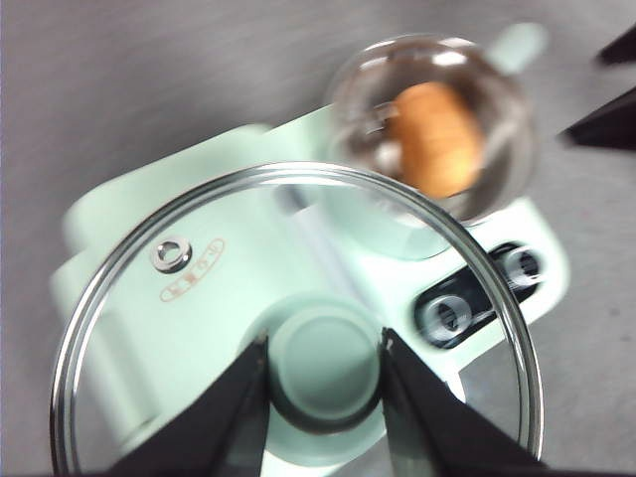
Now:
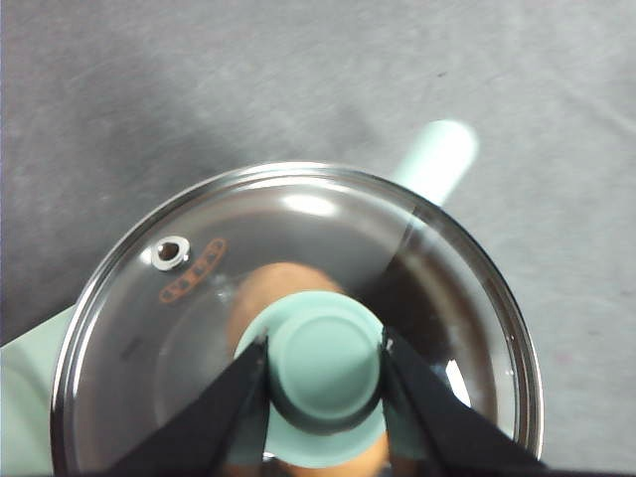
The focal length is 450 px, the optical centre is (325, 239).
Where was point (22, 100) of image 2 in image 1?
[238, 21]
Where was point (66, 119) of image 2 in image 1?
[264, 34]
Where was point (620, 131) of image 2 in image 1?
out of view
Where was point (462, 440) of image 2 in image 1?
on the gripper
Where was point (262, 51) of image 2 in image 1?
out of view
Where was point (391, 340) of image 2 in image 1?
on the gripper
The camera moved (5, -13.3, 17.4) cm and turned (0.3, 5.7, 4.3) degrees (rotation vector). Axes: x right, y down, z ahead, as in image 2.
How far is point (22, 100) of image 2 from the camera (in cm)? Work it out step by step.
Same point in image 1: (238, 21)
Lens distortion: small
Corrected for the turn = (238, 21) rotated by (-0.3, -5.7, -4.3) degrees = (174, 27)
Shift in x = 174 - 22 = 152 px
Pixels from centre = 174 - 325 = -151 px
Depth = (focal length * move right - pixels from centre * move ahead) / shift = (450 * 5 - (-151) * 17.4) / 152 = (2250 - (-2627.4)) / 152 = 4877.4 / 152 = 32.1 cm
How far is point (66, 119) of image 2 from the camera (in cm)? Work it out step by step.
Same point in image 1: (264, 34)
Lens distortion: small
Corrected for the turn = (264, 34) rotated by (-0.3, -5.7, -4.3) degrees = (202, 40)
Shift in x = 202 - 66 = 136 px
Pixels from centre = 202 - 325 = -123 px
Depth = (focal length * move right - pixels from centre * move ahead) / shift = (450 * 5 - (-123) * 17.4) / 136 = (2250 - (-2140.2)) / 136 = 4390.2 / 136 = 32.3 cm
